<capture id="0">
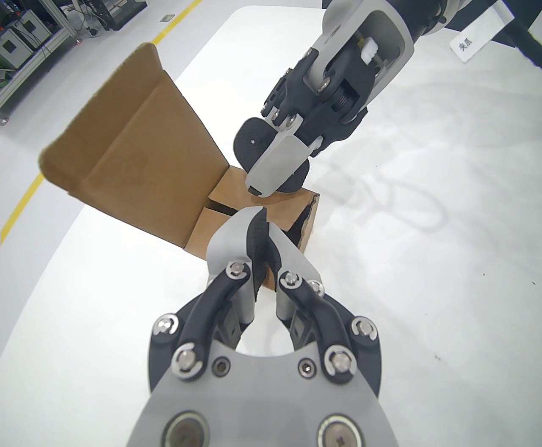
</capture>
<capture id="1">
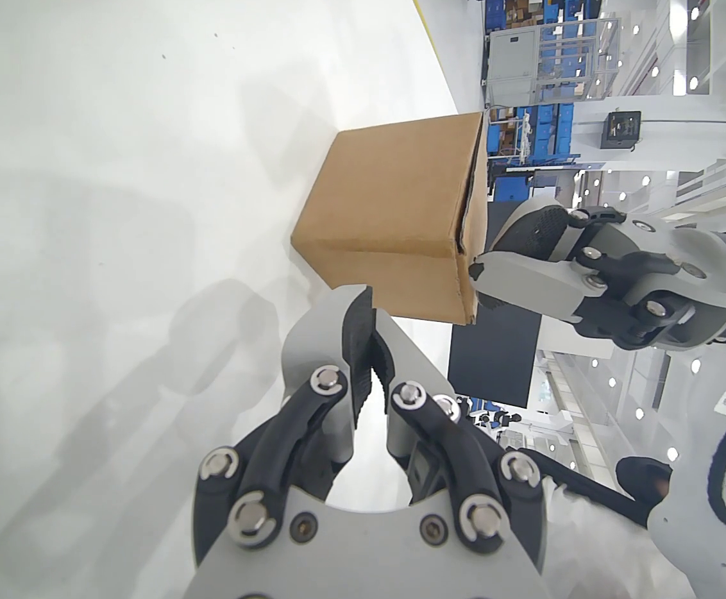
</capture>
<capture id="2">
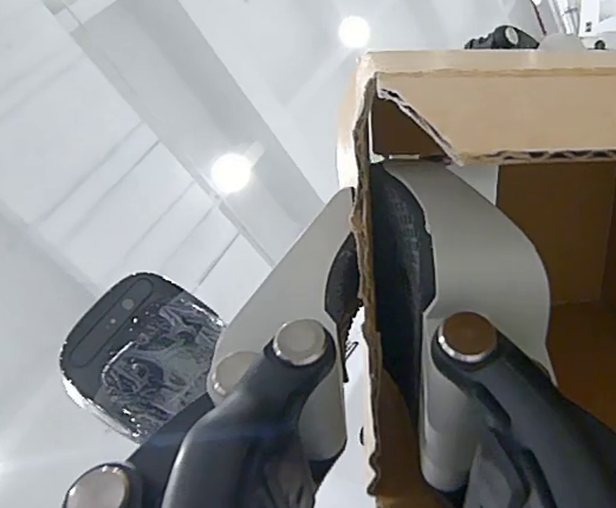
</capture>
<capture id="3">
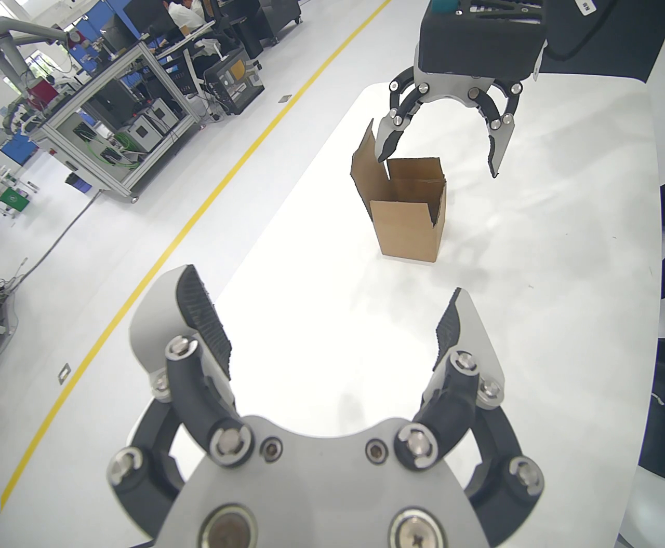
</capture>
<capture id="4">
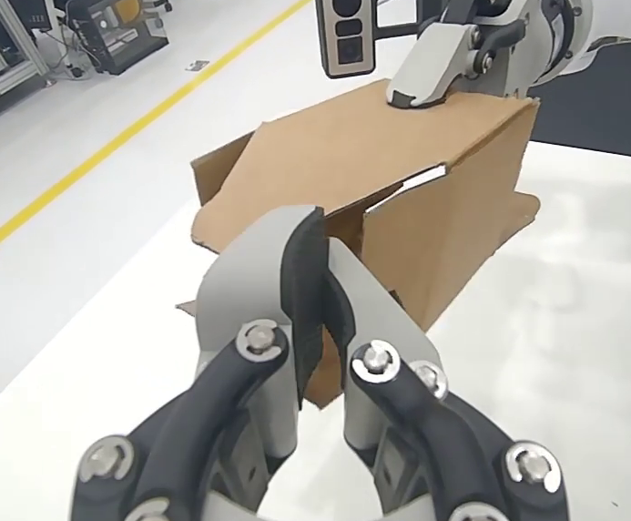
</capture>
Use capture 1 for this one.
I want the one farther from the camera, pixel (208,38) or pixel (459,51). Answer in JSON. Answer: {"result": "pixel (459,51)"}
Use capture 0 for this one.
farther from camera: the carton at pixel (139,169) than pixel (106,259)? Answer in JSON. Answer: {"result": false}
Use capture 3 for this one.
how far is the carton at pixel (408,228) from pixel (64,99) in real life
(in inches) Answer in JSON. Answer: {"result_in": 121.4}
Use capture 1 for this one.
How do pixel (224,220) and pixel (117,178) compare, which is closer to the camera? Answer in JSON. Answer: {"result": "pixel (117,178)"}
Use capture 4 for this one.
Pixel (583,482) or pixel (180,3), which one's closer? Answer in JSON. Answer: {"result": "pixel (583,482)"}
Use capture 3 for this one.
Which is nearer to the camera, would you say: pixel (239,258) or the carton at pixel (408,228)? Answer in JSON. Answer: {"result": "carton at pixel (408,228)"}
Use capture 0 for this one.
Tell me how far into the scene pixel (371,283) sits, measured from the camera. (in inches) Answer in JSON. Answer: {"result_in": 8.0}
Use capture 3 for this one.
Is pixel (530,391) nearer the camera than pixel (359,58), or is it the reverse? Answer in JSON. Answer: {"result": "pixel (530,391)"}
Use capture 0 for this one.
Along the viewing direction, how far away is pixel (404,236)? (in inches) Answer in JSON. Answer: {"result_in": 8.3}
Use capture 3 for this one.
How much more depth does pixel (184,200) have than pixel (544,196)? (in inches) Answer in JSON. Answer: {"result_in": 67.4}
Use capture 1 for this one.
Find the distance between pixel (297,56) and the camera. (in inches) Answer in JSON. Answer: {"result_in": 6.5}
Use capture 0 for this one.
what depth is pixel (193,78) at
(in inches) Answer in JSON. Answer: {"result_in": 13.5}
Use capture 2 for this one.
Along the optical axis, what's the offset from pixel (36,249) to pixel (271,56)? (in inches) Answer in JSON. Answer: {"result_in": 26.1}
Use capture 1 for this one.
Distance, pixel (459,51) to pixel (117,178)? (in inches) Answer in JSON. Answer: {"result_in": 165.4}
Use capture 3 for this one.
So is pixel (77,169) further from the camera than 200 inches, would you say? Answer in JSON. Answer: {"result": false}
